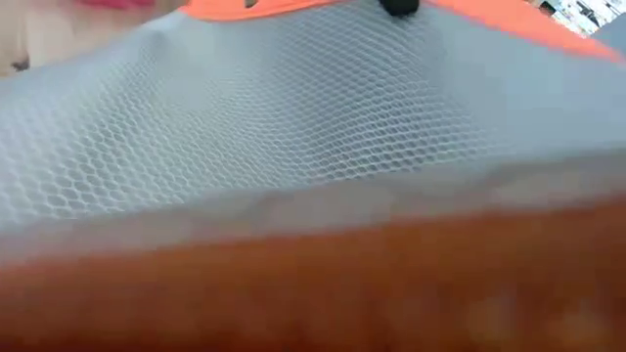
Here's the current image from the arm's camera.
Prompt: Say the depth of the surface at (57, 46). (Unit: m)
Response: Depth: 0.206m.

